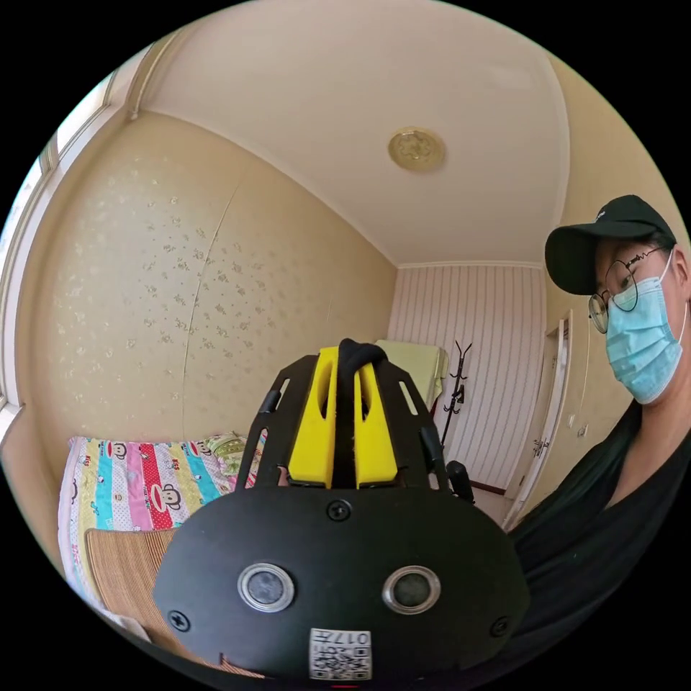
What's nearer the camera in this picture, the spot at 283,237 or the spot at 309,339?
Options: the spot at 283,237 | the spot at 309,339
the spot at 283,237
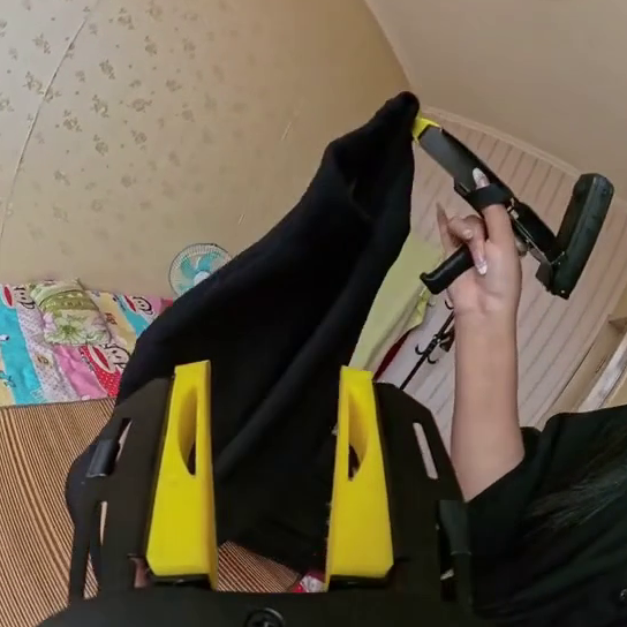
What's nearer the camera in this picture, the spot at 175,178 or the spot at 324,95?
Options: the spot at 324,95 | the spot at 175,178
the spot at 175,178
